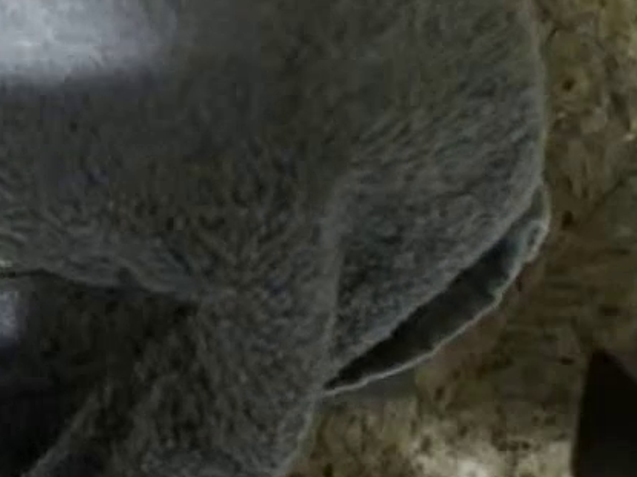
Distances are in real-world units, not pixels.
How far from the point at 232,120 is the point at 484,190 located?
1.91 inches

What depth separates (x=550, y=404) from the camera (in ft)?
1.512

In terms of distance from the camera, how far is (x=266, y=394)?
183 millimetres

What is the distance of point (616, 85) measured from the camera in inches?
20.47

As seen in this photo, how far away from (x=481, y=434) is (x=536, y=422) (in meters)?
0.022

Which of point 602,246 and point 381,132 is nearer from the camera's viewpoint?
point 381,132

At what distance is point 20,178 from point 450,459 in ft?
1.010

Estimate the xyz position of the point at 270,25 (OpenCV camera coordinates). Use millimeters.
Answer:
(-8, -34, 186)

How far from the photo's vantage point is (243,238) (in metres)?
0.182

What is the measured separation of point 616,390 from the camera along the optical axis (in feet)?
0.532

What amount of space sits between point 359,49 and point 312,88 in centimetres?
1.0

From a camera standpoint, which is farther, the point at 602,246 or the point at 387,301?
the point at 602,246

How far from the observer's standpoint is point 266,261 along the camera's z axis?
18.2 cm

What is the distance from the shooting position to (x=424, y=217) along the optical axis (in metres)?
0.202

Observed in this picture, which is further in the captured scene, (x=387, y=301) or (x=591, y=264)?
(x=591, y=264)

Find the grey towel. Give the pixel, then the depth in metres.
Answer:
[140,20], 0.187 metres

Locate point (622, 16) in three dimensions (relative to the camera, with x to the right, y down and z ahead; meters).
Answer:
(0.123, -0.093, 0.516)

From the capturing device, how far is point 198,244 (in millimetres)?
184
